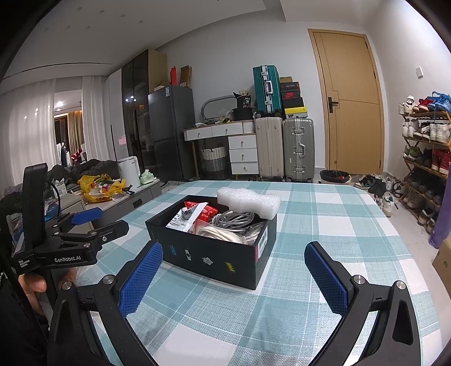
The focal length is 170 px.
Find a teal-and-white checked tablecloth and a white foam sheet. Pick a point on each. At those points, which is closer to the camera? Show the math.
Teal-and-white checked tablecloth: at (324, 225), depth: about 31.6 cm
White foam sheet: at (248, 201), depth: about 23.3 cm
Compare the depths: 23.3 < 31.6
Closer to the camera: white foam sheet
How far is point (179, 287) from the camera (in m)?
0.208
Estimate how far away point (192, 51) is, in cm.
206.6
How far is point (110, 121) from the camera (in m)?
2.545
